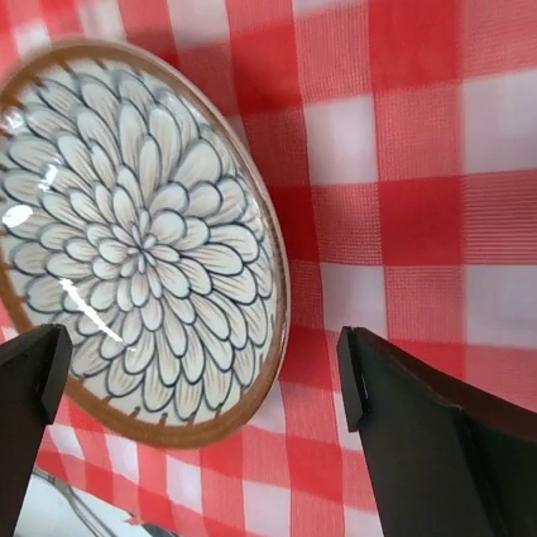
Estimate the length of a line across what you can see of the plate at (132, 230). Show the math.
Physical size ≈ 19.4 cm
Edge pixels: (39, 55), (228, 432)
Size in the image = √((228 - 39)² + (432 - 55)²) = 422 px
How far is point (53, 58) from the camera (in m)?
0.221
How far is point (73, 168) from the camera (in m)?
0.275
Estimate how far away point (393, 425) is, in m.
0.109
